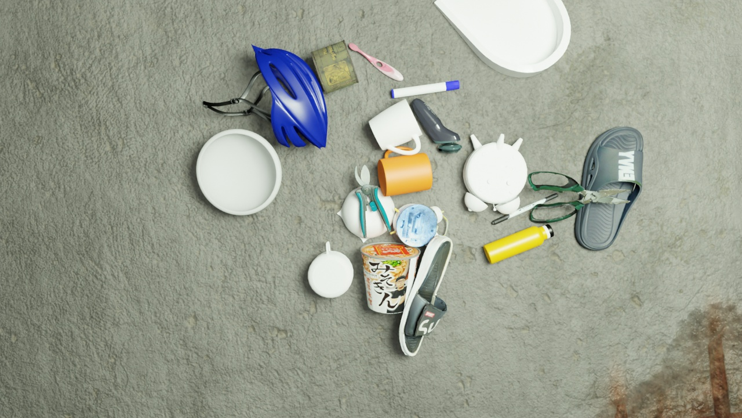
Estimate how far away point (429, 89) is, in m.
1.110
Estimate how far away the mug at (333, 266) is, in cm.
112.1
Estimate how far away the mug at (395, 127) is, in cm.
109.2
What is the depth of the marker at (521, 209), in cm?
113.6
